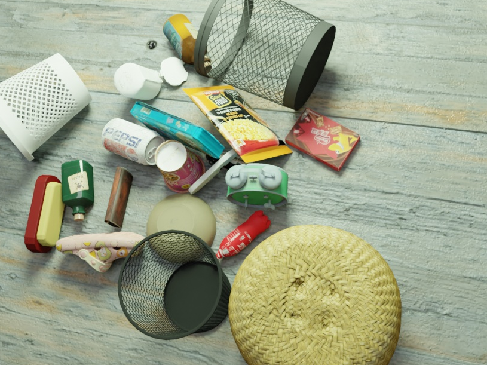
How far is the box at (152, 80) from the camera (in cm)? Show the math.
Edges: (113, 83), (187, 74)
True size ~ 17.1 cm
Apparent size = sqrt((187 - 113)**2 + (83 - 74)**2) = 75 px
Focal length ~ 550 px
Distance = focal length * true size / apparent size = 550 * 17.1 / 75 = 125.4 cm
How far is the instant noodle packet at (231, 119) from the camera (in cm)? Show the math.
Edges: (183, 89), (291, 152)
True size ~ 26.5 cm
Apparent size = sqrt((291 - 183)**2 + (152 - 89)**2) = 125 px
Distance = focal length * true size / apparent size = 550 * 26.5 / 125 = 116.6 cm
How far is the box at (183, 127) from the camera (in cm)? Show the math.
Edges: (131, 109), (223, 150)
True size ~ 21.5 cm
Apparent size = sqrt((223 - 131)**2 + (150 - 109)**2) = 101 px
Distance = focal length * true size / apparent size = 550 * 21.5 / 101 = 117.1 cm
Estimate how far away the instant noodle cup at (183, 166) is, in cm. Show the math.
Edges: (156, 148), (195, 181)
True size ~ 10.8 cm
Apparent size = sqrt((195 - 156)**2 + (181 - 148)**2) = 51 px
Distance = focal length * true size / apparent size = 550 * 10.8 / 51 = 116.5 cm
